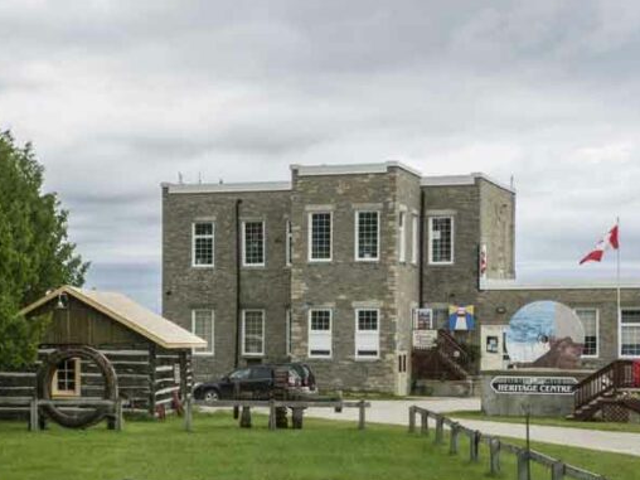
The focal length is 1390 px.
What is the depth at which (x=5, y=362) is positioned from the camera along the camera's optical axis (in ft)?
111

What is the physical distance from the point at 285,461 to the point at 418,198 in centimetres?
3568

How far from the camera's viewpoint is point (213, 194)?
199ft

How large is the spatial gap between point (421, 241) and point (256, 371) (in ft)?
44.4

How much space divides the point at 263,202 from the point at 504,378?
68.5ft

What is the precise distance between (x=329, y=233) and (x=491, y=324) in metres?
7.66

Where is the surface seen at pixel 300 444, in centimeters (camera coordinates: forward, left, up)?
(2770, 39, -408)

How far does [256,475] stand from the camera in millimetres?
21295

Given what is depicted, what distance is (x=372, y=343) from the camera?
183ft

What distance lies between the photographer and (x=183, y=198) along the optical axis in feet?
200

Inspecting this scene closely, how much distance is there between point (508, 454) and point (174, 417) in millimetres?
14915

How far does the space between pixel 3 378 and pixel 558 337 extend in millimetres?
17759

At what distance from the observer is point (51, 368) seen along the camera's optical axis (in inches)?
1386

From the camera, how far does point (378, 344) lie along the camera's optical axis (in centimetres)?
5548

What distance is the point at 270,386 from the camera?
46.0 meters

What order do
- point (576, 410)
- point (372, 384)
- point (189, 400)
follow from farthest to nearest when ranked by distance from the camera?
point (372, 384) > point (576, 410) > point (189, 400)

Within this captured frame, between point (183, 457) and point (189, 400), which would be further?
point (189, 400)

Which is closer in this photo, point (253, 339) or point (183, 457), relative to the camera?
point (183, 457)

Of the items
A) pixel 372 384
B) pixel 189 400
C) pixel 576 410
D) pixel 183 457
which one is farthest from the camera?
pixel 372 384

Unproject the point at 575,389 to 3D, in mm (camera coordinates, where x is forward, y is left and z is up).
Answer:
(40357, -7282, -4301)

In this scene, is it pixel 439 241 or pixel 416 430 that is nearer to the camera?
pixel 416 430

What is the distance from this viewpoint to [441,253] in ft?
192

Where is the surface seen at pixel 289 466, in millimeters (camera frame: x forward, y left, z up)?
(22789, 506, -3733)
